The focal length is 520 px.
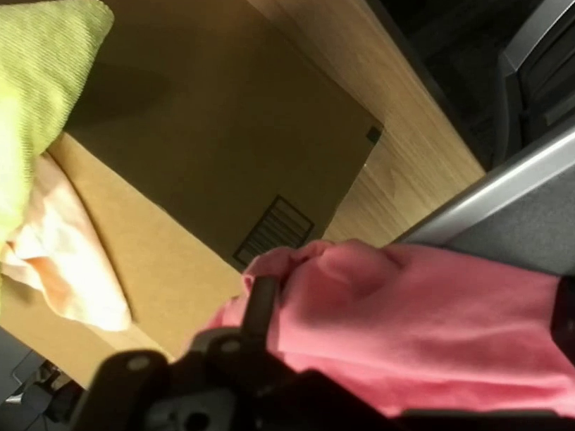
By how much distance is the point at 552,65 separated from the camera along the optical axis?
623mm

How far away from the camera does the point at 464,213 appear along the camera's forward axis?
0.501ft

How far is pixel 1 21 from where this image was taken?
0.31 metres

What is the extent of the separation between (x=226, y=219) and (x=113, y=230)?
0.08 m

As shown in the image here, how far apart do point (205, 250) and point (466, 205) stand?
0.23 m

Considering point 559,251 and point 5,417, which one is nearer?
point 559,251

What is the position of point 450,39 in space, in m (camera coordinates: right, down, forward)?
(0.397, -0.428, 1.242)

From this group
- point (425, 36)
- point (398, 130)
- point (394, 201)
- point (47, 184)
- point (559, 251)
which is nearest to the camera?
point (559, 251)

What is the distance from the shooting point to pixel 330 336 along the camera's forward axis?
0.16 m

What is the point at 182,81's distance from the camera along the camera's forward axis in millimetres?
419

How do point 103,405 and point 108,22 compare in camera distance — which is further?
point 108,22

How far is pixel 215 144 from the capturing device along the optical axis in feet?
1.33

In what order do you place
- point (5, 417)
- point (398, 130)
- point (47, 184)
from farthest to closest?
point (5, 417)
point (398, 130)
point (47, 184)

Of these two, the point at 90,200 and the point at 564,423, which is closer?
the point at 564,423

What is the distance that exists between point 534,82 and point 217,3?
1.332 feet

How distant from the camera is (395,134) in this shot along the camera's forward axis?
21.74 inches

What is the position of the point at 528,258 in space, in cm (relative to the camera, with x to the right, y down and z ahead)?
(7.4, 1.3, 15.4)

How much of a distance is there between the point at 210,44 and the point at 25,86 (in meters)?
0.18

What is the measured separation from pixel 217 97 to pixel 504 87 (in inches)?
15.67

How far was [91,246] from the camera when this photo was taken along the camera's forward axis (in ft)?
1.30

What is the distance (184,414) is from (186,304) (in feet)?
0.99

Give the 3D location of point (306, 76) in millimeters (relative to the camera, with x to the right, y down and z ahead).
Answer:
(19, -139, 517)

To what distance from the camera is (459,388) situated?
0.514 ft
